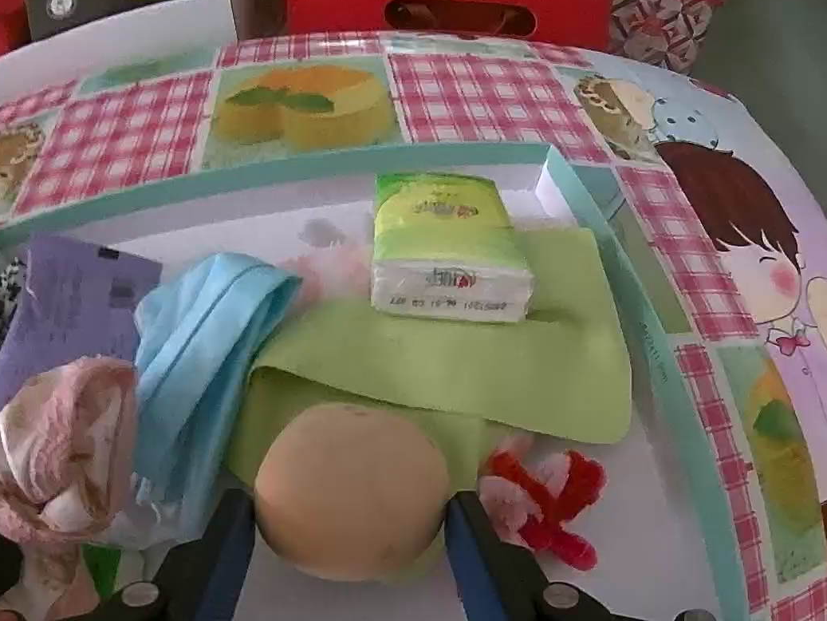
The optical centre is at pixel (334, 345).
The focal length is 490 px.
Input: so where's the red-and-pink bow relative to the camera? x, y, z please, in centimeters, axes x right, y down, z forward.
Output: (6.0, 3.7, 13.2)
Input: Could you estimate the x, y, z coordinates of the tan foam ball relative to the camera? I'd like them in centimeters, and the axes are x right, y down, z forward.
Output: (0.2, 2.8, 11.2)
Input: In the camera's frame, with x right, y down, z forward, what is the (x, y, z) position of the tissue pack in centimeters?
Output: (2.9, -3.2, 13.4)
